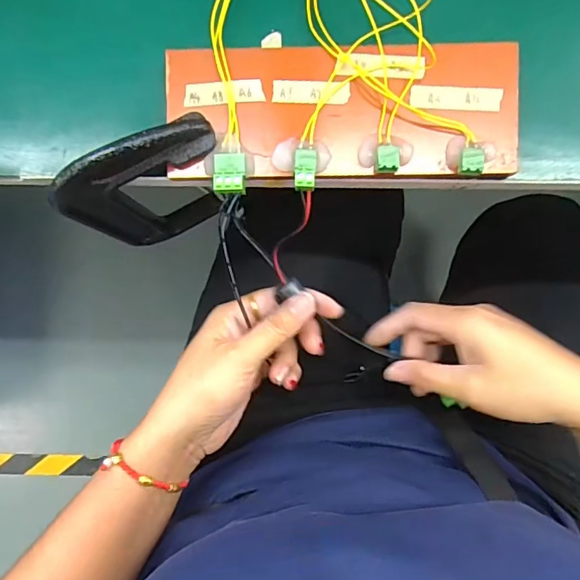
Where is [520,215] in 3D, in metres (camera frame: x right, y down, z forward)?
(0.277, -0.089, 0.577)

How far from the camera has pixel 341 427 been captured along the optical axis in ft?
1.283

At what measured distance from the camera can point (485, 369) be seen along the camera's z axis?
1.038 feet

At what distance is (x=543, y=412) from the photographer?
0.300 metres

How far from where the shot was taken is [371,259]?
45.6cm

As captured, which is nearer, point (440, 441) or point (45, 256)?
point (440, 441)

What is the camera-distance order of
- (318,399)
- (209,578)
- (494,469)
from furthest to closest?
(318,399) → (494,469) → (209,578)

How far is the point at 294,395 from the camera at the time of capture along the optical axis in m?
0.430

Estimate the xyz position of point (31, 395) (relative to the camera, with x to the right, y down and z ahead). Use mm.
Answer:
(-578, 237, 1078)

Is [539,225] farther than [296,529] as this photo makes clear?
Yes

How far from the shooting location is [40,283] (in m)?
1.051

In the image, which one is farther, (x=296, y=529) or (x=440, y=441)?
(x=440, y=441)

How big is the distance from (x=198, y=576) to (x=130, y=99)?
270 millimetres

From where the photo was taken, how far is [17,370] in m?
1.066

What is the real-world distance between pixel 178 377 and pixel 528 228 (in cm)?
46.1

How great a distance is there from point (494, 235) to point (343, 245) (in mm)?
249

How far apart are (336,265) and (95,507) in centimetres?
27.3

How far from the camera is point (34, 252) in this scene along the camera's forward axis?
1030 millimetres

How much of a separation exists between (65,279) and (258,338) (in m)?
0.889

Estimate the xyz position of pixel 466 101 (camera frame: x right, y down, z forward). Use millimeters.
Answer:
(98, -105, 268)

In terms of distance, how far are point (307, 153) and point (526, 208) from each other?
414 mm

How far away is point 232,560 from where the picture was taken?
7.61 inches

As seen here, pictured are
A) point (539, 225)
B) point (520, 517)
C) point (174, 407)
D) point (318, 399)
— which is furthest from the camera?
point (539, 225)
